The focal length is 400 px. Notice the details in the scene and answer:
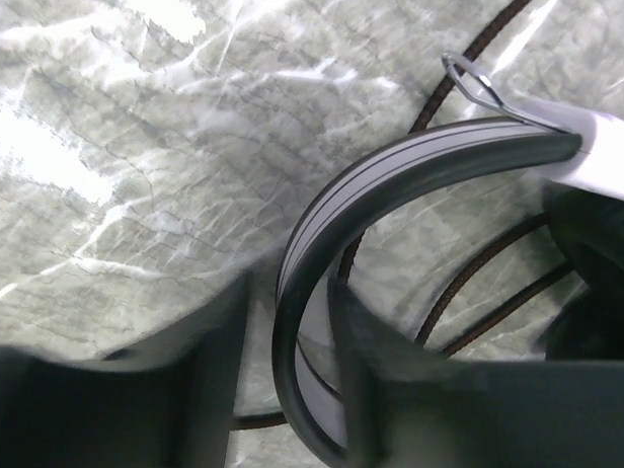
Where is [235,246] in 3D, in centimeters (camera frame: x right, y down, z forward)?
(-2.8, 0.5, 14.7)

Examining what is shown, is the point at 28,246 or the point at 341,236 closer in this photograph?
the point at 341,236

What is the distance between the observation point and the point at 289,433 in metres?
0.186

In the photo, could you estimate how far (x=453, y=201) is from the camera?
16.1 cm

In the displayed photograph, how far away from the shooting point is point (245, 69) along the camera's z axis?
0.414ft

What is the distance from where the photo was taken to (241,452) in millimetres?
184

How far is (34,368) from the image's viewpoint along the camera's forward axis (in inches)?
1.39

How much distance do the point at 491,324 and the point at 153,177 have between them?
0.161 metres

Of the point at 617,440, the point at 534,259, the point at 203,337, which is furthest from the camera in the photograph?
the point at 534,259

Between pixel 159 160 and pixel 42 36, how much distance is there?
0.046 meters

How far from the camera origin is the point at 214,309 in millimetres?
107

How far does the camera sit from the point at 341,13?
0.415ft

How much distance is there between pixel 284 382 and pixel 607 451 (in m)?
0.108

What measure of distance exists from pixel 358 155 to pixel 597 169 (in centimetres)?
7.3

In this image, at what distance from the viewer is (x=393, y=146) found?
0.118 metres

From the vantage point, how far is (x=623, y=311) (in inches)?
6.39

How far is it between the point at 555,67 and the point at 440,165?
0.302 feet

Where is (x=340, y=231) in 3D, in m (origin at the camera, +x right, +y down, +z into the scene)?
(0.008, -0.001, 0.104)

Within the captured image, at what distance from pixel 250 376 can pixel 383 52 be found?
137 millimetres

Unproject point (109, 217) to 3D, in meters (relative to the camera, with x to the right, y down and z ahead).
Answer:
(-0.069, -0.006, 0.133)

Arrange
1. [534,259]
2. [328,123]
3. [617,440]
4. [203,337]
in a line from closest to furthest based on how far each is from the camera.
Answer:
[617,440], [203,337], [328,123], [534,259]

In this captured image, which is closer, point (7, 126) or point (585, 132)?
point (585, 132)

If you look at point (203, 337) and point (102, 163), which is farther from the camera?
point (102, 163)
